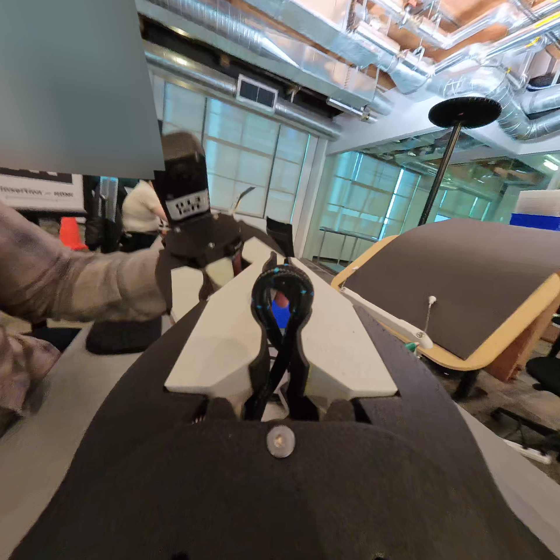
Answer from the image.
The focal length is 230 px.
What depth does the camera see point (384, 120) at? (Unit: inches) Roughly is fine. About 147 inches.
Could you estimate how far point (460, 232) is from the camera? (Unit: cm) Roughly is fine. About 55 centimetres.
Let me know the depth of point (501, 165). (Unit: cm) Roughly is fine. About 397 centimetres.
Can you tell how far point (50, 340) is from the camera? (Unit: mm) About 476 millimetres.
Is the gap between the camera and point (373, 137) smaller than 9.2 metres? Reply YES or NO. YES.
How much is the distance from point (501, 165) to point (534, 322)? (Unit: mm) About 3465 millimetres.
